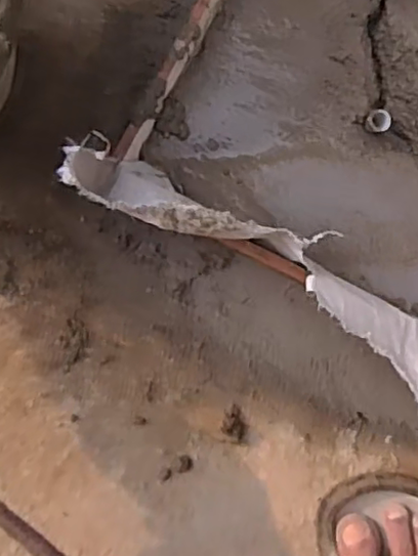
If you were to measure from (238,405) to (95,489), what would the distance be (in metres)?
0.117

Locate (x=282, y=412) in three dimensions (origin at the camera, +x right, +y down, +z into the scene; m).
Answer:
(0.058, 0.100, 0.507)

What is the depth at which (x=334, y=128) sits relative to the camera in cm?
50.6

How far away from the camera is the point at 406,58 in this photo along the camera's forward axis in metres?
0.497

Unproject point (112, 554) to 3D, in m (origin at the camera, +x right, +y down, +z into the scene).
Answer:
(-0.065, 0.196, 0.518)

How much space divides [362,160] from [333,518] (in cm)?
27.0

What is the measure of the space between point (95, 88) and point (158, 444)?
27.1 cm

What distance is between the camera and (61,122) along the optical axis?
490mm

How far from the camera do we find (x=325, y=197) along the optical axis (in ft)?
1.669

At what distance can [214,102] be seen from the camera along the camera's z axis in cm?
50.2

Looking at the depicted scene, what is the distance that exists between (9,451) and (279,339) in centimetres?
20.8

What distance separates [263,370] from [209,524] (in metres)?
0.119

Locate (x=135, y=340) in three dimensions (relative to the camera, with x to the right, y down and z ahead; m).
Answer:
(-0.052, 0.044, 0.507)

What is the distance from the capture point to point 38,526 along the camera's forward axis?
20.26 inches

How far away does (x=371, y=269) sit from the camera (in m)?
0.516

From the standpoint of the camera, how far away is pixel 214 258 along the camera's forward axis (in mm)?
497

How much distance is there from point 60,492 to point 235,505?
0.126 meters

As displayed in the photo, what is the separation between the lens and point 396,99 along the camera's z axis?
51.6 centimetres
